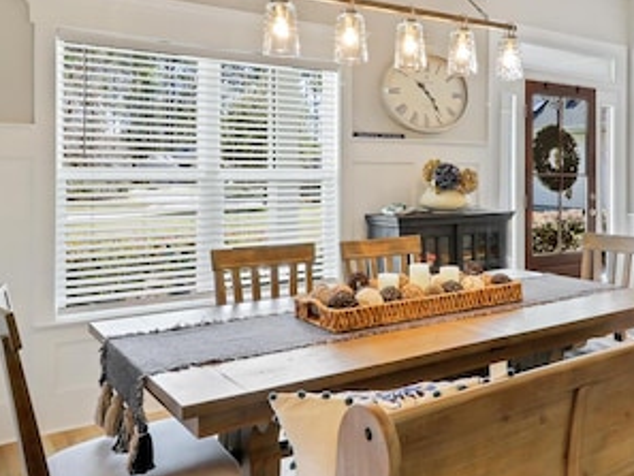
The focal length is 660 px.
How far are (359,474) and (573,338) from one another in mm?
1360

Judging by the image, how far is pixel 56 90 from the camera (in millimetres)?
3522

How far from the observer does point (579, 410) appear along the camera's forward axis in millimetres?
1551

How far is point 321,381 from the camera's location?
1868 mm

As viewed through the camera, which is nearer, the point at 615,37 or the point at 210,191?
the point at 210,191

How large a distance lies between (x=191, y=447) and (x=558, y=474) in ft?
3.68

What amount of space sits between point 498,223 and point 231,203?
1.76 m

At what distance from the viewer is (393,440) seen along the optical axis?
122cm

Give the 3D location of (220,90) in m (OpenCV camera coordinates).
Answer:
(-0.53, -0.86, 3.93)

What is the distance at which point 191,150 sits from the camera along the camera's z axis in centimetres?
388

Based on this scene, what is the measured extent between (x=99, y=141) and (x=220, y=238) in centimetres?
83

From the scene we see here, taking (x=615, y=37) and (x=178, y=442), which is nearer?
(x=178, y=442)

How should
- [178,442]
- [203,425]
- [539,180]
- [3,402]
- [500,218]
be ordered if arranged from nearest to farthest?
[203,425] → [178,442] → [3,402] → [500,218] → [539,180]

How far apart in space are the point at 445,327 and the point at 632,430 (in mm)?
767

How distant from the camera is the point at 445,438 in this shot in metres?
1.34

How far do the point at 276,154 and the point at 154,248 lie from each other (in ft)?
2.89

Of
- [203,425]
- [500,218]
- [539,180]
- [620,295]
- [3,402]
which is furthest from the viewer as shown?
[539,180]

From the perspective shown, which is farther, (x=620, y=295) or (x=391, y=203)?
(x=391, y=203)

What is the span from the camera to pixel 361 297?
2.43 m

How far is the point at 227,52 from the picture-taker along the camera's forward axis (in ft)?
12.7

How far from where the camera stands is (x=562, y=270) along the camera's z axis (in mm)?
5575

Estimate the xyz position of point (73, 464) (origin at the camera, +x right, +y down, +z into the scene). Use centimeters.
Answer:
(-67, 64, 212)

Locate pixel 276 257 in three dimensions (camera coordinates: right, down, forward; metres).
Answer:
(-0.16, 0.08, 3.10)
